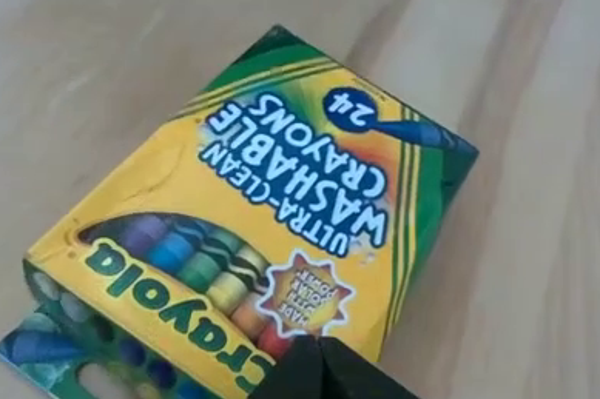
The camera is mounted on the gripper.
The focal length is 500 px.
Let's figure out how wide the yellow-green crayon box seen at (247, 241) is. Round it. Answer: About 0.11 meters
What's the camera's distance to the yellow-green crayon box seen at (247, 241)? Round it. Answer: About 0.12 meters
